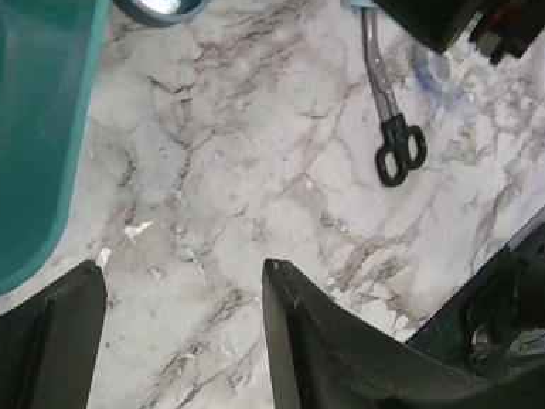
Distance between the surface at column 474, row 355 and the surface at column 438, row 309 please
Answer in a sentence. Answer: The distance from the surface at column 474, row 355 to the surface at column 438, row 309 is 64 millimeters.
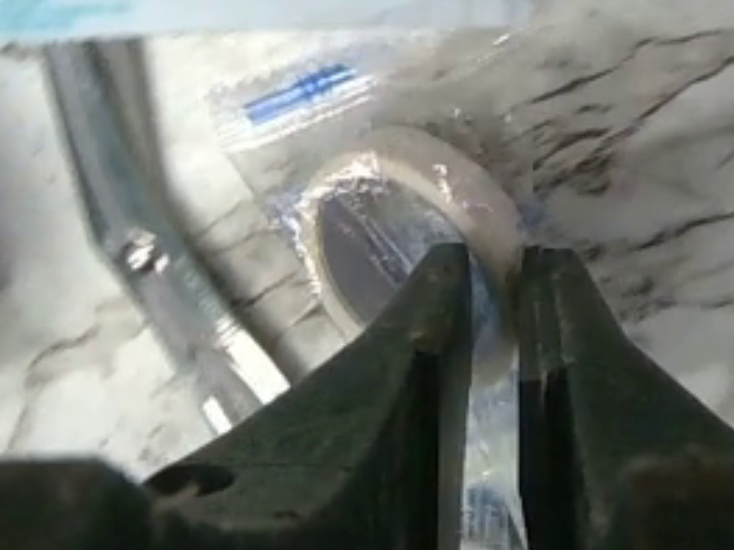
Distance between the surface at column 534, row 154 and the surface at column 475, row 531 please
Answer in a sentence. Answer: The distance from the surface at column 534, row 154 to the surface at column 475, row 531 is 62 millimeters.
